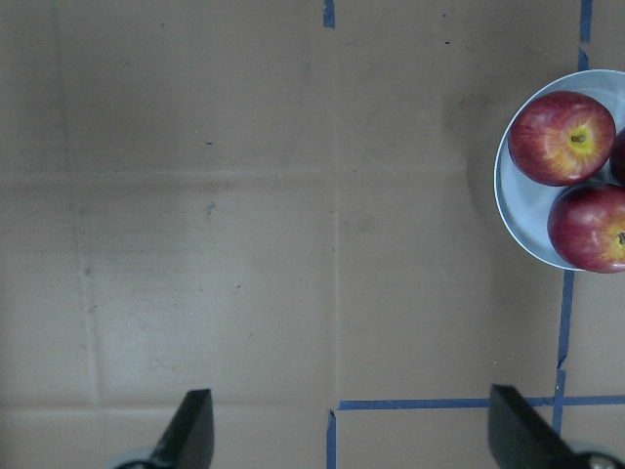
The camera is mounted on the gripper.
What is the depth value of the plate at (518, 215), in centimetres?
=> 43.5 cm
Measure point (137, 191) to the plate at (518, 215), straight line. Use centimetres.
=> 36.6 cm
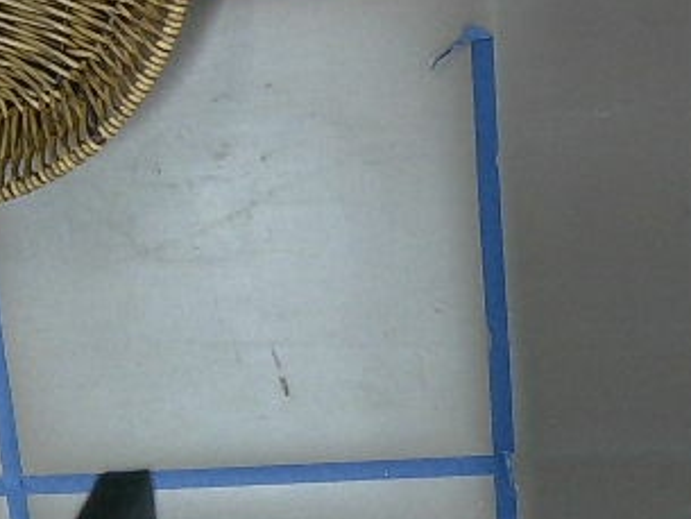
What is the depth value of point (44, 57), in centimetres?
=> 47.0 cm
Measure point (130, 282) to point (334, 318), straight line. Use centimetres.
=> 9.7 cm
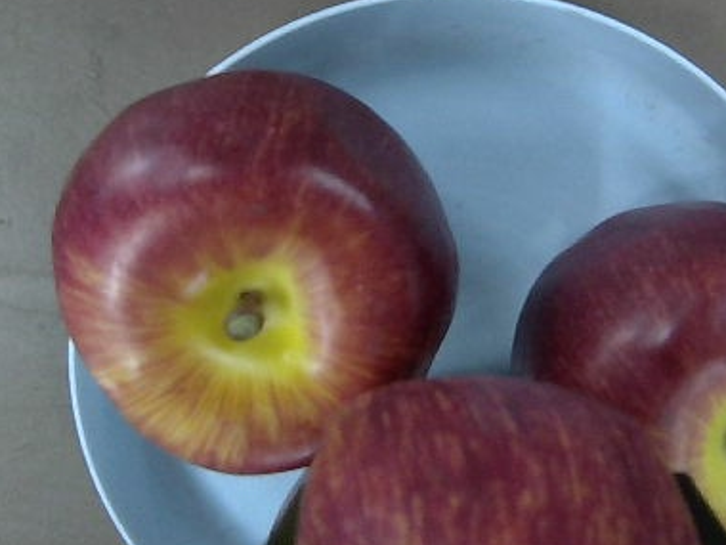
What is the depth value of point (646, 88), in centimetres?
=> 19.9 cm
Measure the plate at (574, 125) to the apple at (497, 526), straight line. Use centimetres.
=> 12.2 cm
